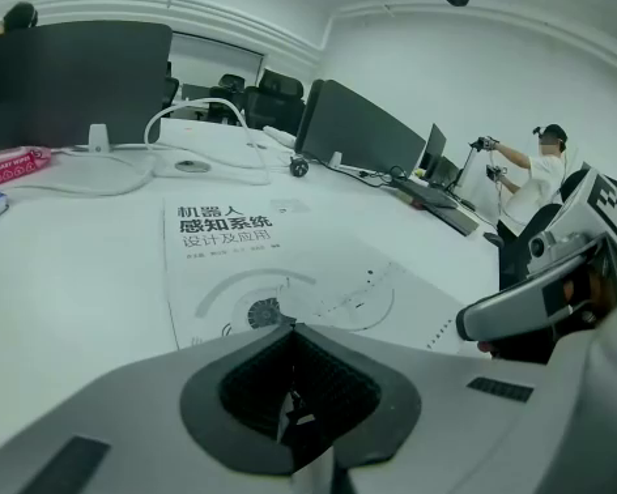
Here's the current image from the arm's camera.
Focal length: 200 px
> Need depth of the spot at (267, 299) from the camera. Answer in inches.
5.3
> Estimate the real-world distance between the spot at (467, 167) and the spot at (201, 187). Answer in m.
1.763
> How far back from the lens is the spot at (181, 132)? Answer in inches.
19.2
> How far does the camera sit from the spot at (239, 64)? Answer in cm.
233.6
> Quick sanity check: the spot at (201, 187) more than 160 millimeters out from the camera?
yes
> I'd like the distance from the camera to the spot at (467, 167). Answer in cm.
123.1
